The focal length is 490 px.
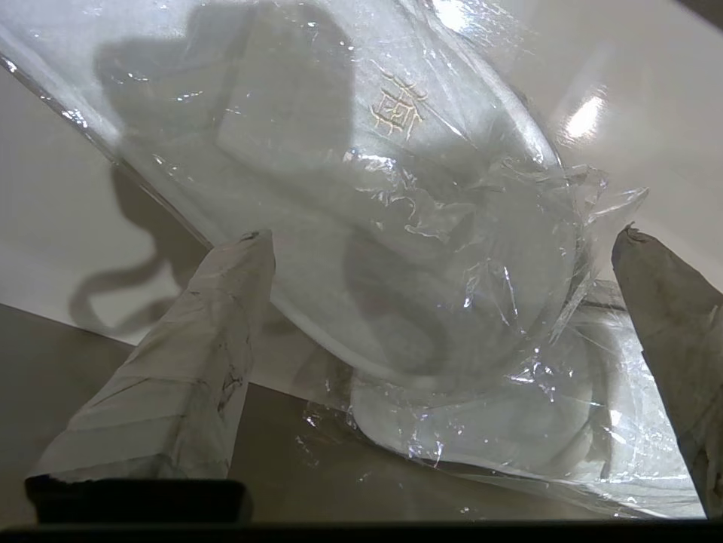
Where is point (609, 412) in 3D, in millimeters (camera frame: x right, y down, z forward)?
(110, 63, 205)

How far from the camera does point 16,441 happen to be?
16.4 centimetres

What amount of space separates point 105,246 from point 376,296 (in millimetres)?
112

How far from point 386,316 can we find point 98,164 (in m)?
0.118

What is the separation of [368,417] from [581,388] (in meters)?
0.093

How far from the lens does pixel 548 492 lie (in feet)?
0.763

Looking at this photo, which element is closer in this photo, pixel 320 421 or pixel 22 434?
pixel 22 434

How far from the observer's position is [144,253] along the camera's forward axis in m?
0.198

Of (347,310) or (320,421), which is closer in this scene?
(347,310)

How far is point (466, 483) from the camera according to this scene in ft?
0.739

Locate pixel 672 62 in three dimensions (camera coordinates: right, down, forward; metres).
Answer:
(0.123, -0.083, 0.179)

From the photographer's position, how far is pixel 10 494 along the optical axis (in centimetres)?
15.0

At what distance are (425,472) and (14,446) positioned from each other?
0.155 meters

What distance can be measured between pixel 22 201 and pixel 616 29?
0.231 m

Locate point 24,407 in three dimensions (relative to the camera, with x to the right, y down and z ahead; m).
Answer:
(-0.115, 0.047, 0.175)

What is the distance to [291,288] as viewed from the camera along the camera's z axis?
6.26 inches

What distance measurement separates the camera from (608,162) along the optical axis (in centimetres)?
19.5

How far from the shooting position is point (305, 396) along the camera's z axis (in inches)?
8.97

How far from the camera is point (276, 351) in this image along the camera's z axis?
217mm

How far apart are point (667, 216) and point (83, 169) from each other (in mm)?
241
